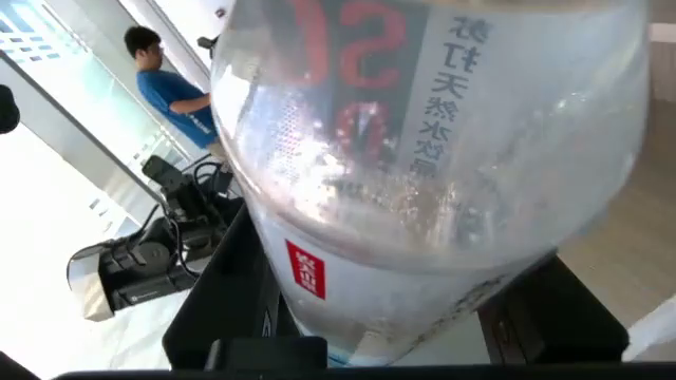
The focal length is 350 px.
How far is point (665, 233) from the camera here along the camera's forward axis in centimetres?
51.9

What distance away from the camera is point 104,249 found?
0.617m

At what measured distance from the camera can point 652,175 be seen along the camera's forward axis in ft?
2.005

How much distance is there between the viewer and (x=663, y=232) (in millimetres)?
523

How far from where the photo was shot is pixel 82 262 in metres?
0.611
